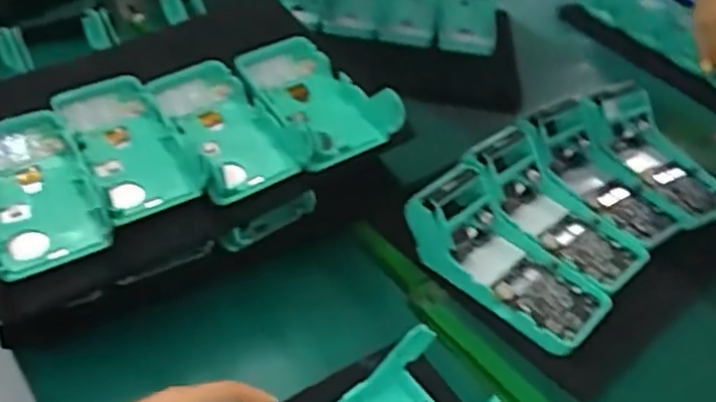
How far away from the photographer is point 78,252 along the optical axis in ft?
1.557

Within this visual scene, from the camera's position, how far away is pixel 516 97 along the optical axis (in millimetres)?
1046

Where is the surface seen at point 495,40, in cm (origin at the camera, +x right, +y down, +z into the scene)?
(19.0, -22.2, 93.0)

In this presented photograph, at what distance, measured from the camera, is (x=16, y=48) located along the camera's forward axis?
1.922 feet

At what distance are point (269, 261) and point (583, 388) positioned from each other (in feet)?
0.940

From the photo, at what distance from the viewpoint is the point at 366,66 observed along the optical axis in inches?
35.62

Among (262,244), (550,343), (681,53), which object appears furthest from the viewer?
(681,53)

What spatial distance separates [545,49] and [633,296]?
20.24 inches

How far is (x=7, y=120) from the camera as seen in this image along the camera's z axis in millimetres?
542

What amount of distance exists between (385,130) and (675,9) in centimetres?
74.0

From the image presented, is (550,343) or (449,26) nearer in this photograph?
(550,343)

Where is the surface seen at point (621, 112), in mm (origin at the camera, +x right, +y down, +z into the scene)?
(283, -96, 722)

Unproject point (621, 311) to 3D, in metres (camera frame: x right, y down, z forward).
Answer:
(0.220, 0.092, 0.560)

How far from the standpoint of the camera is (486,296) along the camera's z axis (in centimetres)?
55.4

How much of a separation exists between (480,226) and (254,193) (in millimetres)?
201

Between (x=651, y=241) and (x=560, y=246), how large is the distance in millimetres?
100

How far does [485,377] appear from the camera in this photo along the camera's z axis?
545mm

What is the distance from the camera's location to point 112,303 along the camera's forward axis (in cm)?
52.9

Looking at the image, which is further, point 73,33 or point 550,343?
point 73,33

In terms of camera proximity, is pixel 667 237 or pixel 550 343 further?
pixel 667 237

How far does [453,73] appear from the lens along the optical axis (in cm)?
97.2

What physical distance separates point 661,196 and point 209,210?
1.436 ft

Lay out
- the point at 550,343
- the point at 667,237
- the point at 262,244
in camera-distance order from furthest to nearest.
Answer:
the point at 667,237 → the point at 262,244 → the point at 550,343
